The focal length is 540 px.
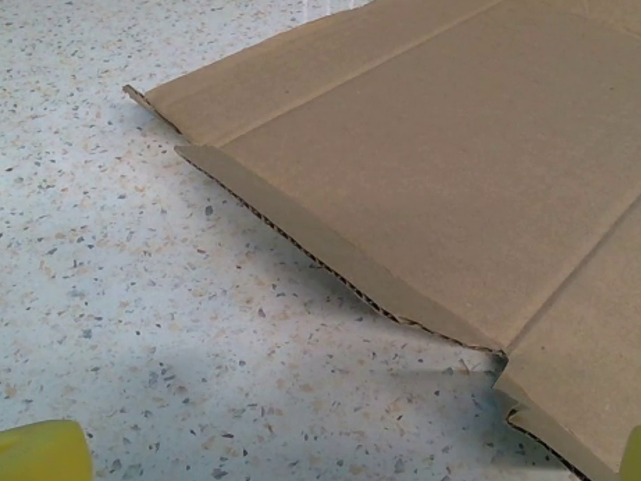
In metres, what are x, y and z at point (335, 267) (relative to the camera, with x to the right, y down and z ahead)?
(0.006, 0.010, 0.194)

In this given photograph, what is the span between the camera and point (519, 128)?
0.278 m

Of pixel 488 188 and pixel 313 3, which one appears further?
pixel 313 3

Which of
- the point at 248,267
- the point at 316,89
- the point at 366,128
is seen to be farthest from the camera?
the point at 316,89

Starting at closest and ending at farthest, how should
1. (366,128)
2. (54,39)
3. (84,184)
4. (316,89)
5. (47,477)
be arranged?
(47,477) → (84,184) → (366,128) → (316,89) → (54,39)

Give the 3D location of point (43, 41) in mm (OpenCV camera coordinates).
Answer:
(-158, -114, 318)

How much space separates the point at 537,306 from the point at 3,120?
25.8cm

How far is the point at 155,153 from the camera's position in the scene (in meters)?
0.254

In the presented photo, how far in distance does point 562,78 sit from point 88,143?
26.1cm

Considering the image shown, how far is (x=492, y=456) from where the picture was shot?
16.3cm

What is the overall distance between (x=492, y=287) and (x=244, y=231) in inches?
4.01

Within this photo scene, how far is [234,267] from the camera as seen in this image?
0.211m

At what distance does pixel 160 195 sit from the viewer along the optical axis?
236mm

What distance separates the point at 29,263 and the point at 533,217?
0.206 meters

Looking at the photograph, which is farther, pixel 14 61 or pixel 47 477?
pixel 14 61

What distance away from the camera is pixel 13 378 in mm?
177

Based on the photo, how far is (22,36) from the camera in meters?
0.321

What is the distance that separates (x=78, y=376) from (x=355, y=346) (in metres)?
0.092

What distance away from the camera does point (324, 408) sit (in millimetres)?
173

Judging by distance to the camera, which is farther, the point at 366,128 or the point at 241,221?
the point at 366,128

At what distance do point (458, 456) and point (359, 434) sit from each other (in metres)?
0.031

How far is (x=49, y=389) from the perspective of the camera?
0.175m

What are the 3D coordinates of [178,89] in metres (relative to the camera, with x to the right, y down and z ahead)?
(-0.074, -0.079, 0.289)
